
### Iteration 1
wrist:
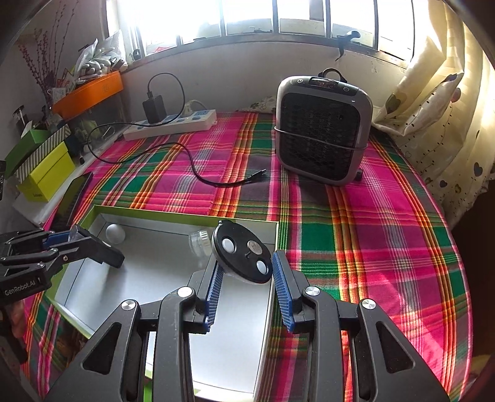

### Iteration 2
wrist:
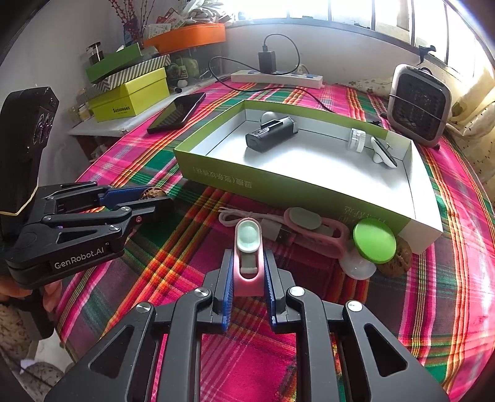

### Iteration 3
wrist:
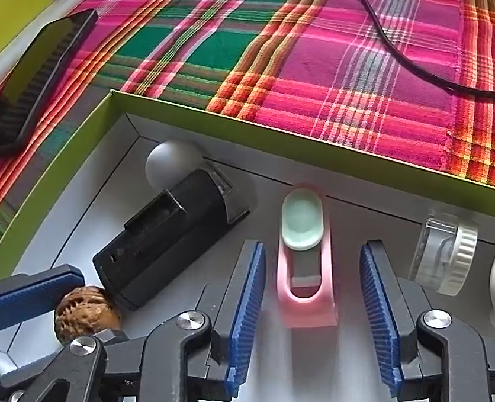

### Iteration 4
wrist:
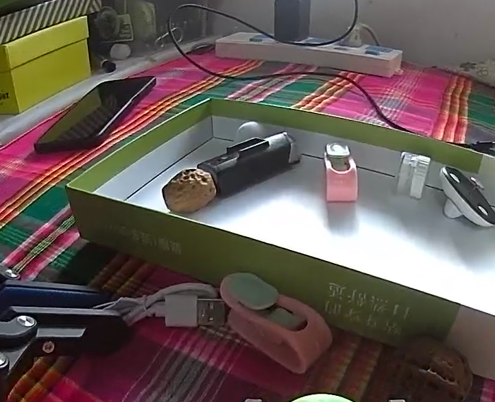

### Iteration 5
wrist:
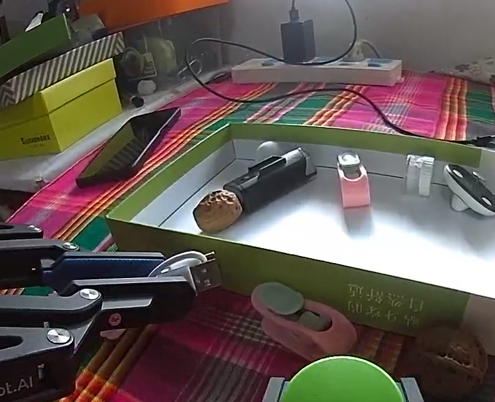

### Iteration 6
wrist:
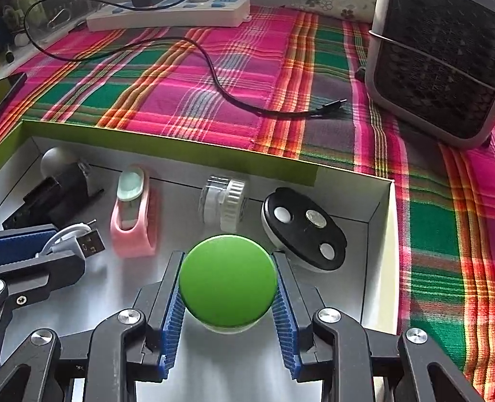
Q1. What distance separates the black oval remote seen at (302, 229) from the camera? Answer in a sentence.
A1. It's 127 millimetres away.

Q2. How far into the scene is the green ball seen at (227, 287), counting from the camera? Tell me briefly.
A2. Maybe 94 millimetres.

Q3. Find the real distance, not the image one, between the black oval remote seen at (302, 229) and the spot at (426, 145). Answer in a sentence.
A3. They're about 141 millimetres apart.

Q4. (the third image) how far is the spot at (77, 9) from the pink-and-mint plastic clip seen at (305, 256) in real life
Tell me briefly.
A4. Estimated: 373 millimetres.

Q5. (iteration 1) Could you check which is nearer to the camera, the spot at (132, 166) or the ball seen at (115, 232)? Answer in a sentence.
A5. The ball seen at (115, 232) is closer.

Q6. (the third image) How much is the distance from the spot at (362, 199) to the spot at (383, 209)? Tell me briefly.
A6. Roughly 9 millimetres in a straight line.

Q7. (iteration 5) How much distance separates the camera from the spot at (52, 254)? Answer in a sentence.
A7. It's about 150 millimetres away.

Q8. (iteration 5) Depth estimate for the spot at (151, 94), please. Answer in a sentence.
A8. The spot at (151, 94) sits about 668 millimetres away.

